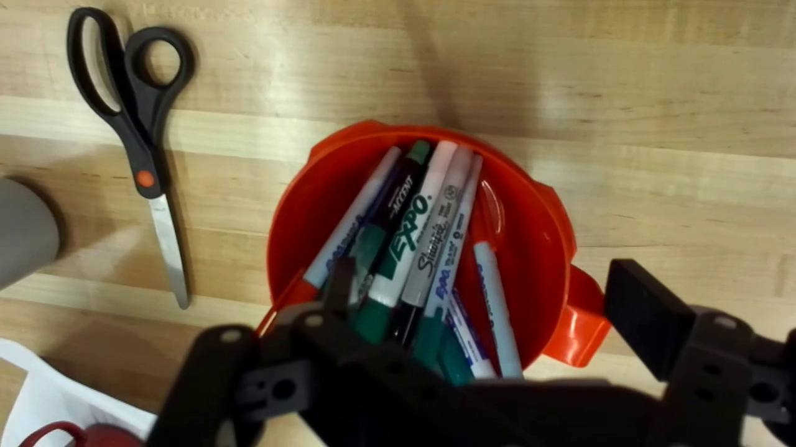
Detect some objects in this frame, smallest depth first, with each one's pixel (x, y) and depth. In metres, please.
1. red round object: [555, 307]; 0.196 m
2. marker: [508, 357]; 0.202 m
3. marker: [479, 364]; 0.209 m
4. marker: [453, 364]; 0.213 m
5. marker: [431, 328]; 0.214 m
6. marker: [407, 314]; 0.218 m
7. marker: [384, 293]; 0.220 m
8. marker: [346, 230]; 0.226 m
9. marker: [384, 218]; 0.227 m
10. black-handled scissors: [145, 105]; 0.271 m
11. gray cylinder: [29, 234]; 0.299 m

